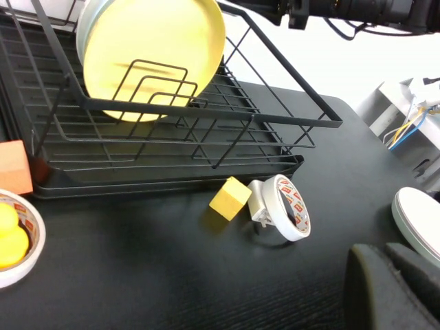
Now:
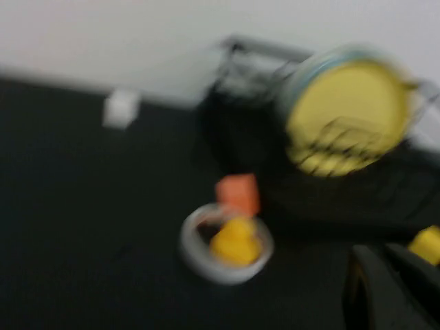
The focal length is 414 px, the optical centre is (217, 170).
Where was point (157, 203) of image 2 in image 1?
out of view
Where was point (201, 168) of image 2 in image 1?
out of view
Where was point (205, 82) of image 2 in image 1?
out of view
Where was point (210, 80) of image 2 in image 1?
out of view
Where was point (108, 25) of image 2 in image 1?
out of view
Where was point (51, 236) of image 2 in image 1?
out of view
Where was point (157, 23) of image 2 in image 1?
out of view
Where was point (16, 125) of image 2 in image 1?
out of view
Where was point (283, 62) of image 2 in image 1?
out of view
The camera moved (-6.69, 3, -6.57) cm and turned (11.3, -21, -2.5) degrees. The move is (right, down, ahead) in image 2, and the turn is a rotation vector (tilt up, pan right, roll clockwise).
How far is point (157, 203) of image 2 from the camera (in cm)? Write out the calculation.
In image 1: out of view, so can't triangulate
Depth ≈ 48.2 cm
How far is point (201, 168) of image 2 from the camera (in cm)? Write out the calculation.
In image 1: out of view, so can't triangulate
Depth ≈ 57.4 cm
